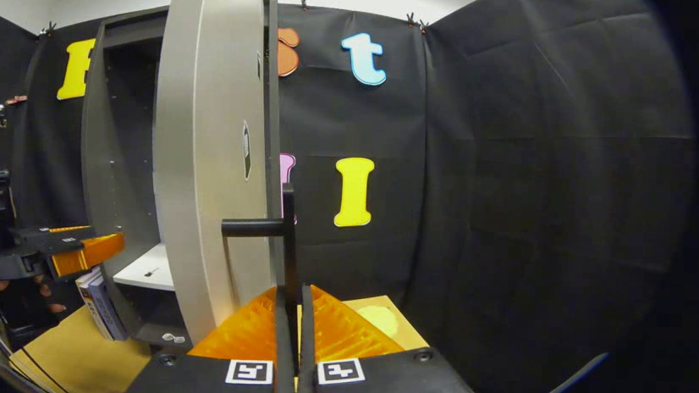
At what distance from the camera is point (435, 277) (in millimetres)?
1192

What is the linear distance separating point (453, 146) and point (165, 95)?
1.108 m

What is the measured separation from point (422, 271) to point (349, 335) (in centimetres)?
128.4

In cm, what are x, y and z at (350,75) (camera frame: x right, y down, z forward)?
(2.3, -53.9, 98.0)

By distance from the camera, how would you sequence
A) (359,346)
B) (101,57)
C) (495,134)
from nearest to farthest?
(359,346), (101,57), (495,134)

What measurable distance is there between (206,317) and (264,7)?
0.519m

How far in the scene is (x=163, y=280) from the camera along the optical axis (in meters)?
0.419

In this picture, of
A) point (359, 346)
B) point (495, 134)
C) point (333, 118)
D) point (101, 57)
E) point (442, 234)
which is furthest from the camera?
point (442, 234)

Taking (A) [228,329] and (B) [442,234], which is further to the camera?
(B) [442,234]

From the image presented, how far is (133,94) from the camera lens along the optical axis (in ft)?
1.483

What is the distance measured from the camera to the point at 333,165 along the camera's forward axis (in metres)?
1.031

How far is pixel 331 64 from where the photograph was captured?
0.941m

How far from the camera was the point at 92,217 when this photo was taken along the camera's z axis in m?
0.330

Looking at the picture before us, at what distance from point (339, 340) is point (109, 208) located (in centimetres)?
56.5

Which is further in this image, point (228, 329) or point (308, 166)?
point (308, 166)

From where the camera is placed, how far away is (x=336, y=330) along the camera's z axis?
0.306ft

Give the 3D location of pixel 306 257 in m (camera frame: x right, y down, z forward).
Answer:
(-0.166, 0.288, 1.075)

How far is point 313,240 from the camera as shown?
3.504 ft

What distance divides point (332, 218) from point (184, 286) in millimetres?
981

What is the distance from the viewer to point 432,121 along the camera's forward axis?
3.754ft

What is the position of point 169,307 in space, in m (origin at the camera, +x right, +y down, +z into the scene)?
(-0.465, 0.373, 0.568)

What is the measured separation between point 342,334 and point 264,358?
0.030 m

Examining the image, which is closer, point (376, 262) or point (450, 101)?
point (450, 101)
